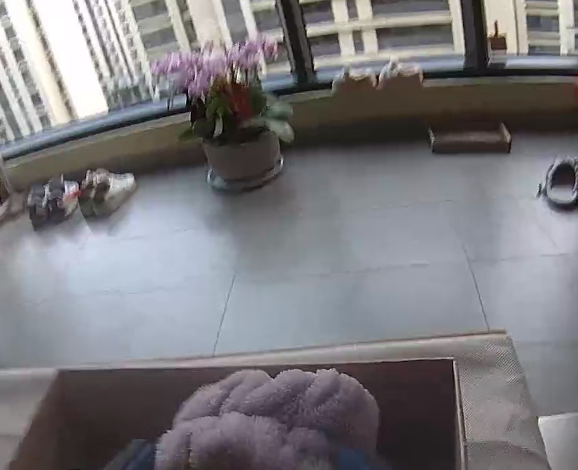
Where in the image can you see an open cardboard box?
[443,410]

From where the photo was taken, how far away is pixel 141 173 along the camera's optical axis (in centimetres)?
216.7

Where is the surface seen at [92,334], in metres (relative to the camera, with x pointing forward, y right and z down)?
(1.281, -0.523, 0.255)

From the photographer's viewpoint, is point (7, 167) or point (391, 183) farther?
point (7, 167)

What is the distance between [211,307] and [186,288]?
5.19 inches

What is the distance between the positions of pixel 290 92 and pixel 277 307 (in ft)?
3.621

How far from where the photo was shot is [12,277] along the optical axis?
5.467 feet

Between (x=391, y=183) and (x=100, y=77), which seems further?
(x=100, y=77)

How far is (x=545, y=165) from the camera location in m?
1.600

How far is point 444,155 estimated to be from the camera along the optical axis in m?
1.770

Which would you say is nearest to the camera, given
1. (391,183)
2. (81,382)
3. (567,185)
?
(81,382)

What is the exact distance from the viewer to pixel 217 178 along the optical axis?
1.868 m

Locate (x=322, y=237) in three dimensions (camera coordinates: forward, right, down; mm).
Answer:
(1452, 93, 7)

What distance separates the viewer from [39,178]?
2.205 metres

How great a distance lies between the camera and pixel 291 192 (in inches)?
67.76

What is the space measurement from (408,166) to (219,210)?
661 millimetres

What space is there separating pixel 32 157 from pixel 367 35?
156.6 centimetres

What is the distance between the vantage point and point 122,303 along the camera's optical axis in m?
1.370

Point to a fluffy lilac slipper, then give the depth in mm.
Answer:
(277, 427), 173 mm
